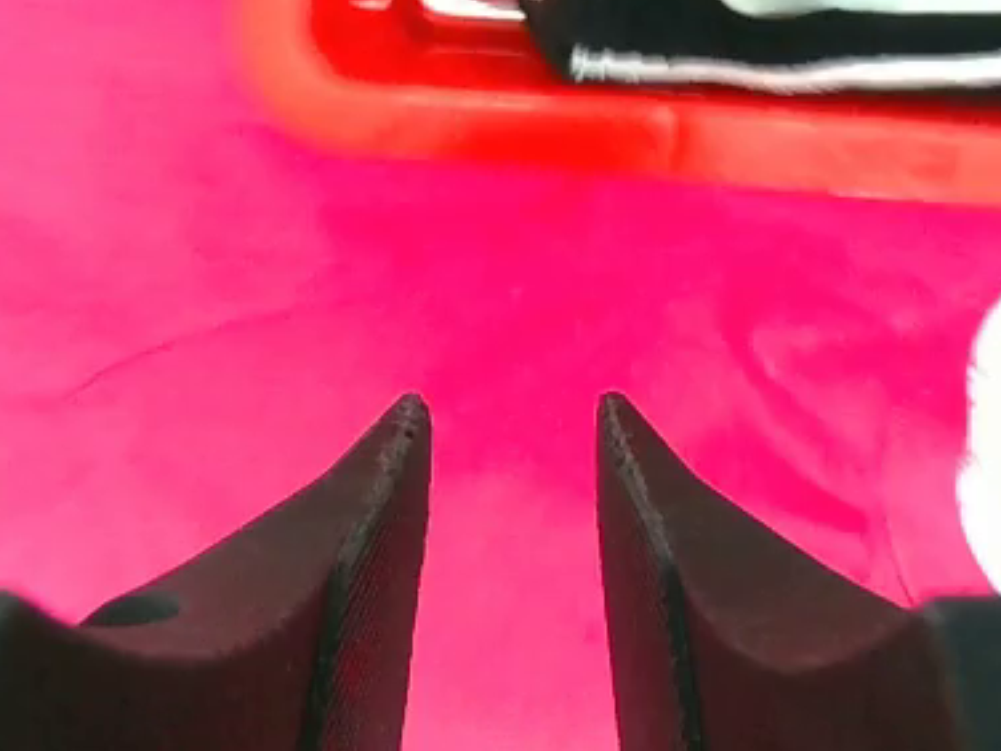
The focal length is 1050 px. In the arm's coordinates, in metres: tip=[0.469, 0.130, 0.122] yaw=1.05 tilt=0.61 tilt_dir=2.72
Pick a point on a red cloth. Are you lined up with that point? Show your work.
Red cloth: pixel (25, 318)
Where the gripper would land if it went straight down: (550, 239)
Gap right in the picture: about -0.137 m
Gap up in the picture: about -0.024 m
Picture right, in the arm's axes = (cos(yaw), sin(yaw)) = (cos(1.05), sin(1.05)) = (0.498, 0.867)
Picture up, in the arm's axes = (-sin(yaw), cos(yaw)) = (-0.867, 0.498)
Move = gap right * picture right + gap up * picture up = -0.137 * (0.498, 0.867) + (-0.024) * (-0.867, 0.498) = (-0.047, -0.131) m
Target = tip + move = (0.469, 0.130) + (-0.047, -0.131) = (0.422, -0.001) m
Length of the move = sqrt((-0.047)^2 + (-0.131)^2) = 0.139 m
Lined up (within 0.02 m)? 0.139 >= 0.02, so no
